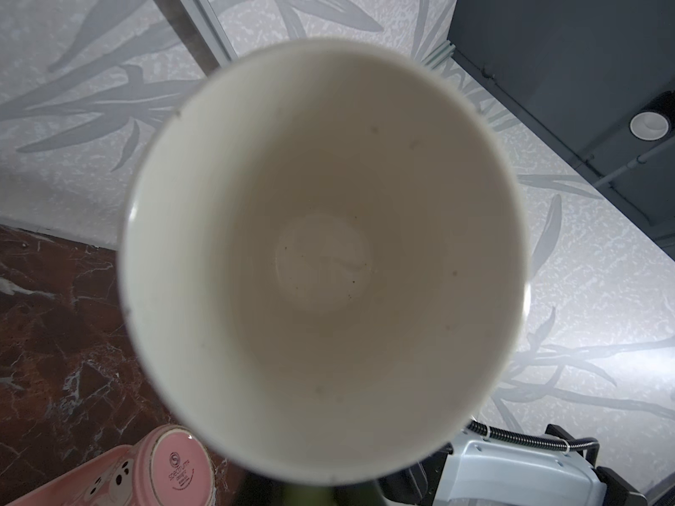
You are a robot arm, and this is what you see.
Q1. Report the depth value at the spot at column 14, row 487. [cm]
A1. 22.9 cm

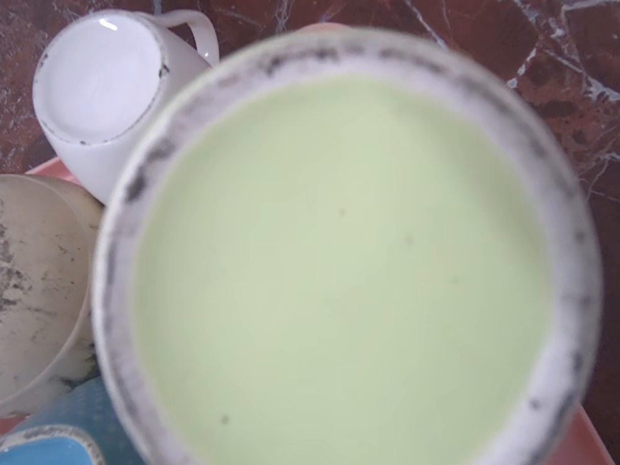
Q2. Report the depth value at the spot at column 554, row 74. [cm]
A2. 24.3 cm

